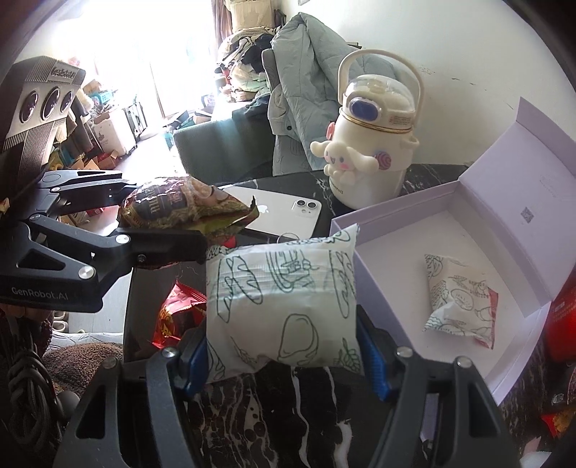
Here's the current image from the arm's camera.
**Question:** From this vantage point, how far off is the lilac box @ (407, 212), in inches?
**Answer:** 9.2 in

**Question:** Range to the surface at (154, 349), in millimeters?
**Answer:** 184 mm

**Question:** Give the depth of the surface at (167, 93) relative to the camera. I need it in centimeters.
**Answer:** 258.3 cm

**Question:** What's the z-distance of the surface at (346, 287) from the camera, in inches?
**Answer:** 3.6 in

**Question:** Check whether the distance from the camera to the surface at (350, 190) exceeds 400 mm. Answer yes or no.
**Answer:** no

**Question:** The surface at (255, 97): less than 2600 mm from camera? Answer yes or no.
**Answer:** yes

